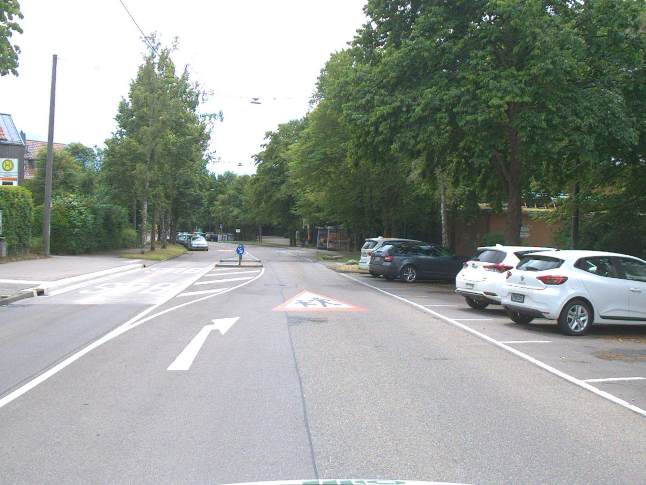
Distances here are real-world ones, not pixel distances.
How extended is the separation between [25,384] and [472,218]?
42.7m

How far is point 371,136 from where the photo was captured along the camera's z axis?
861 inches

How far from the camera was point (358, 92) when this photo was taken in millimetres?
22532

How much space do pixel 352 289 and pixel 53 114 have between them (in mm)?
19201

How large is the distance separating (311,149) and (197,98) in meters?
13.8

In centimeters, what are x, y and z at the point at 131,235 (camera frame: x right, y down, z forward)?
(-1638, -61, 5582)

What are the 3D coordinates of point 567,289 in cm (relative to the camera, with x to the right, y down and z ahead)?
(408, 74, 1088)

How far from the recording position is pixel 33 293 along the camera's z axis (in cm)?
1578

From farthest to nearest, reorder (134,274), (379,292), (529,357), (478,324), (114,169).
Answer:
1. (114,169)
2. (134,274)
3. (379,292)
4. (478,324)
5. (529,357)

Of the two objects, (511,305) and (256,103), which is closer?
(511,305)

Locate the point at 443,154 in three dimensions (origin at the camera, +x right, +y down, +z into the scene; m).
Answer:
(5.34, -3.71, 28.91)

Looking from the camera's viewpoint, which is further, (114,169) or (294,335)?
(114,169)

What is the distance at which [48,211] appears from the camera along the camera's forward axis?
31.1 m

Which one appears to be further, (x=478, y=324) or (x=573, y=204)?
(x=573, y=204)

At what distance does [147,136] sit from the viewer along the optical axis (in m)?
38.3

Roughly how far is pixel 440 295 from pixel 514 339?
8.37 metres

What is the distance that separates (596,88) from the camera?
21842mm

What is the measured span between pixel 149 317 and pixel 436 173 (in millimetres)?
22965

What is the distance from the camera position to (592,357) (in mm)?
9069

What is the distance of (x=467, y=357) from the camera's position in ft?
29.1

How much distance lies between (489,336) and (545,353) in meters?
1.44

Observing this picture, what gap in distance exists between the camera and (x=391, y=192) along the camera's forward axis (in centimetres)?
4679

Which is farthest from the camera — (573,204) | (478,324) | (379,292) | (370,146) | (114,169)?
(114,169)
